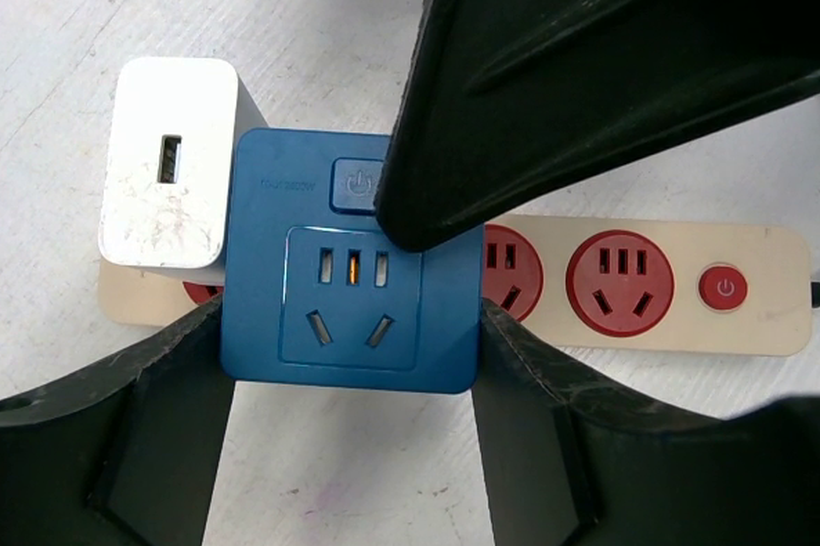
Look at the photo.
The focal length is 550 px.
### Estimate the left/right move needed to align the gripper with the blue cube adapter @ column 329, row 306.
Left: 5 mm.

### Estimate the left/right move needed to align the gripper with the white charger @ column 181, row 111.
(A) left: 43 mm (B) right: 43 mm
A

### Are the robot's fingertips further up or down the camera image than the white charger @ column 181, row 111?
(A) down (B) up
A

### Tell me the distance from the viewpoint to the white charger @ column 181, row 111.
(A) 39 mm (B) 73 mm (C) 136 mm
C

